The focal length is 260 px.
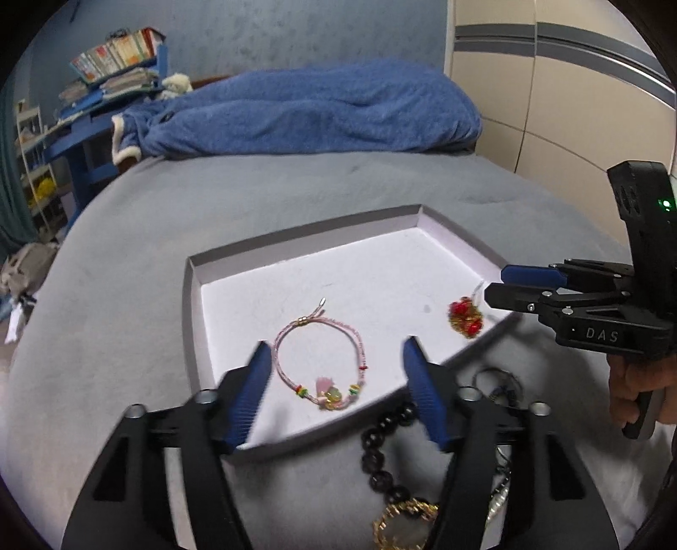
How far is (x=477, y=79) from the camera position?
1.169m

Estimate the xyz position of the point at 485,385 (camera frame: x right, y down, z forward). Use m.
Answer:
(0.115, 0.083, 0.169)

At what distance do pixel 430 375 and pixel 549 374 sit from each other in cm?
18.7

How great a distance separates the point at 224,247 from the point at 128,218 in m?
0.309

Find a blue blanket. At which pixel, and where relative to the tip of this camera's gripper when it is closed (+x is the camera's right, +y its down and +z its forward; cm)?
(305, 114), offset (-11.0, -58.1, 60.2)

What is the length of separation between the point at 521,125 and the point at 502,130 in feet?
0.522

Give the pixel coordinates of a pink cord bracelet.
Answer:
[321,367]

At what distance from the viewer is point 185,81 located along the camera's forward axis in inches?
36.76

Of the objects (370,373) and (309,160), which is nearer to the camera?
(370,373)

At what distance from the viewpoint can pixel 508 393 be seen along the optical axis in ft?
0.520

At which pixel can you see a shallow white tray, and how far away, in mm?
(192, 296), 202 mm

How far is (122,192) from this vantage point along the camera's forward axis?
0.420m

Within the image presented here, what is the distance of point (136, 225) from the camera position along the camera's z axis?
34.1cm

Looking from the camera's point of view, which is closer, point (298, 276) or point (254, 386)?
point (254, 386)

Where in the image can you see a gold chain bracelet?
(402, 525)

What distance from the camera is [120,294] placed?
8.73 inches

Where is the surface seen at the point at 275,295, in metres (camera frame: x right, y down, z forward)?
(-0.059, 0.015, 0.237)

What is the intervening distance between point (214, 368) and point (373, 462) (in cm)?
13.0

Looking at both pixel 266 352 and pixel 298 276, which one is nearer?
pixel 266 352

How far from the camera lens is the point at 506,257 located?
31.1 cm

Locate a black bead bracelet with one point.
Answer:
[380,456]

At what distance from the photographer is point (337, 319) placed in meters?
0.218
